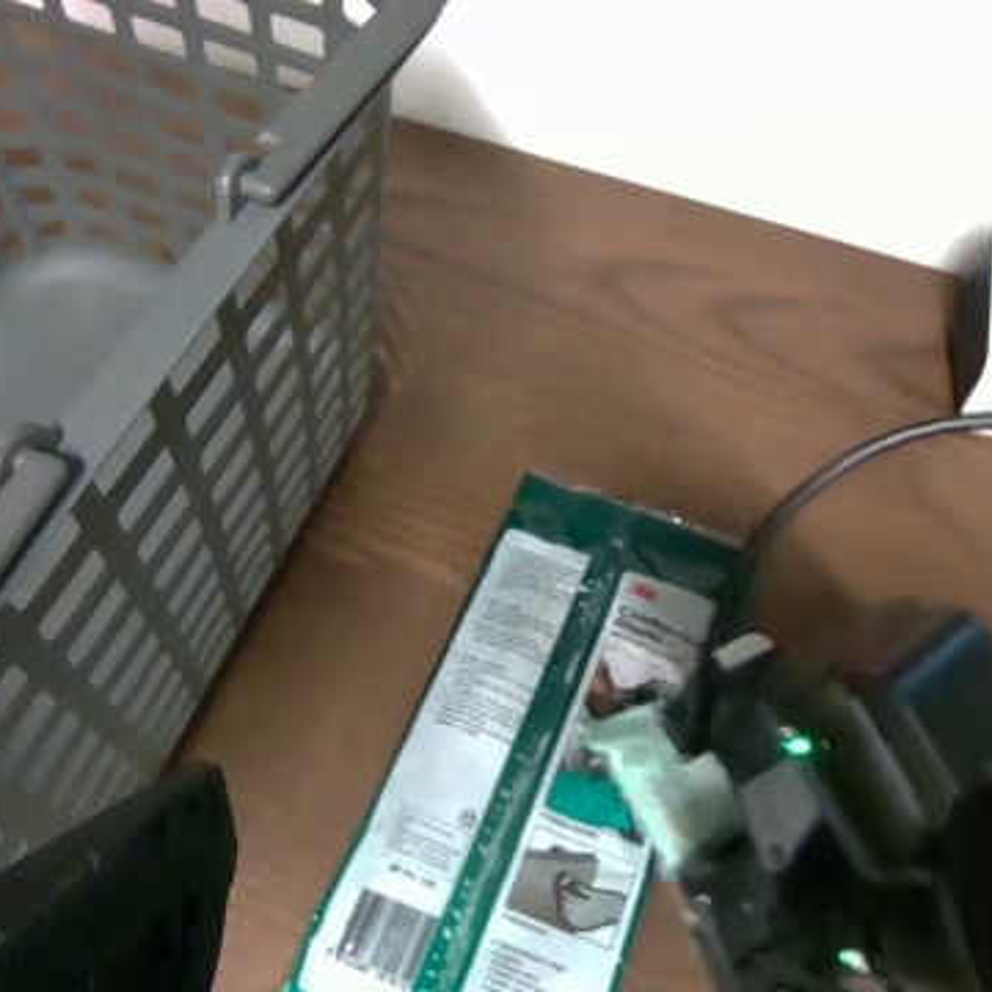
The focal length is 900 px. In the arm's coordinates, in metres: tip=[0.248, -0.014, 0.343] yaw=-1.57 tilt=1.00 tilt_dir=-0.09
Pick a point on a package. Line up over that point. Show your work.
Package: at (497, 872)
Where the gripper would land: (460, 975)
Error right in the image ≈ 0.013 m
Error up in the image ≈ 0.042 m
Image right, in the arm's axes = (cos(yaw), sin(yaw)) = (cos(-1.57), sin(-1.57)) = (0.001, -1.000)
Image up, in the arm's axes = (-sin(yaw), cos(yaw)) = (1.000, 0.001)
Move = error right × image right + error up × image up = 0.013 × (0.001, -1.000) + 0.042 × (1.000, 0.001) = (0.042, -0.013) m
Target = tip + move = (0.248, -0.014) + (0.042, -0.013) = (0.290, -0.027) m
Distance to move = √(0.042² + (-0.013)²) = 0.044 m
Lined up before moving (within 0.02 m)? 0.044 ≥ 0.02, so no
